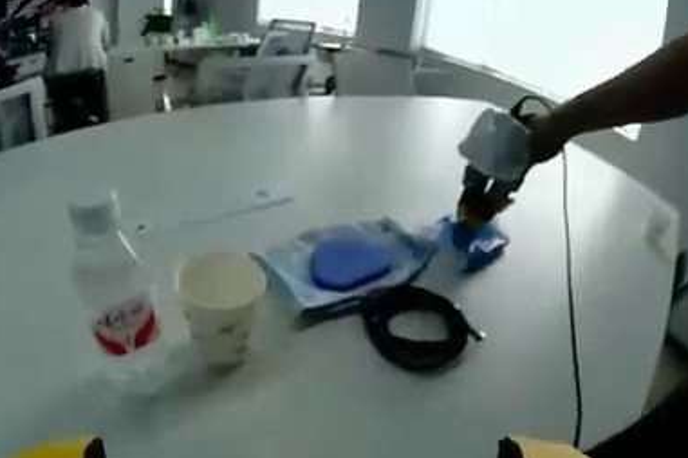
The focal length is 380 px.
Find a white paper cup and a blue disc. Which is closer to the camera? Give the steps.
White paper cup: pixel (219, 283), depth ≈ 31.1 cm
Blue disc: pixel (344, 264), depth ≈ 42.1 cm
Comparison: 31.1 < 42.1
Closer: white paper cup
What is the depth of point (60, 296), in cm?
36.7
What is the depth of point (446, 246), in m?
0.479
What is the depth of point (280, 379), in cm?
31.6
